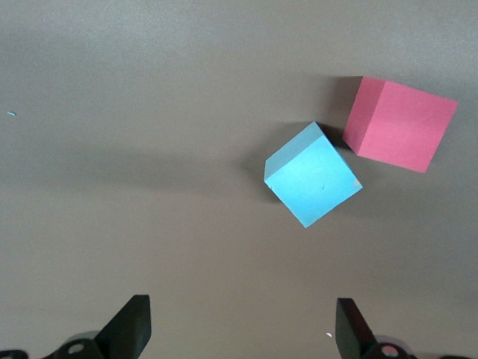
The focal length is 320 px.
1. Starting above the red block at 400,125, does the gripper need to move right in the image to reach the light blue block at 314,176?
no
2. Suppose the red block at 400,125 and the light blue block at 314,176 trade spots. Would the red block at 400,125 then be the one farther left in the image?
yes
